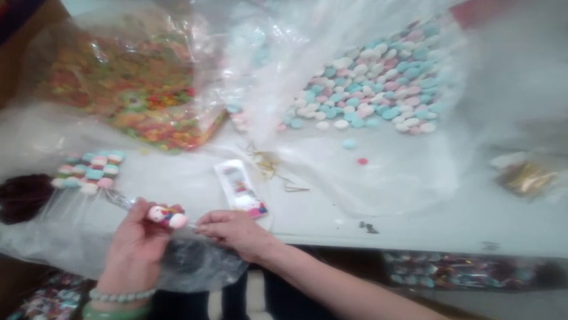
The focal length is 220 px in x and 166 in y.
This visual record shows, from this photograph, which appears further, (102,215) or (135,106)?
(135,106)

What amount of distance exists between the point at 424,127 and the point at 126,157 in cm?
64.6

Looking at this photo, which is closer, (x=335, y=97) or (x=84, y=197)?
(x=84, y=197)

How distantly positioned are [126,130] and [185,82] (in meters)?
0.22

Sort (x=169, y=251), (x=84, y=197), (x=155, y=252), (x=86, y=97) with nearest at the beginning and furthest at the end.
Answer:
(x=155, y=252)
(x=169, y=251)
(x=84, y=197)
(x=86, y=97)

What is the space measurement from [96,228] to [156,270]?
7.20 inches

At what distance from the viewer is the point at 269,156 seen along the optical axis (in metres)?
0.46

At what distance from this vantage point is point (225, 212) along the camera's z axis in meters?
0.30

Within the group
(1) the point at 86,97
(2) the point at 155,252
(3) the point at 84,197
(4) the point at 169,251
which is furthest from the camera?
(1) the point at 86,97

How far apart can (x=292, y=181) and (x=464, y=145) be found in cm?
34.6

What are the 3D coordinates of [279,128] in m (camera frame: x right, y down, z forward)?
(-0.012, -0.089, 0.490)

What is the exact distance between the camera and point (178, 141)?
424 mm

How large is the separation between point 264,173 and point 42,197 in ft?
1.47

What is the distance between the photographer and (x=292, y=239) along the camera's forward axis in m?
0.38

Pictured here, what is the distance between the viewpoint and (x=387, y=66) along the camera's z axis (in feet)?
1.87

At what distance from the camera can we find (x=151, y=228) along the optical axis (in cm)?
28.1

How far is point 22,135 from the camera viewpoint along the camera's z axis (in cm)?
30.8

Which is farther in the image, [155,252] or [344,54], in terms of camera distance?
[344,54]

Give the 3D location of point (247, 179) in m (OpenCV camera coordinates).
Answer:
(-0.072, 0.051, 0.418)

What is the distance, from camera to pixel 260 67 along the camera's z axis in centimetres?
46.8

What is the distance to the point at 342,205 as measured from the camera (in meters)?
0.43

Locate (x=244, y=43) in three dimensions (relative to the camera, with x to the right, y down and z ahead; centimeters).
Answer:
(-8.4, -32.2, 46.3)

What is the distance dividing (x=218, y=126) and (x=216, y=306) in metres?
0.42
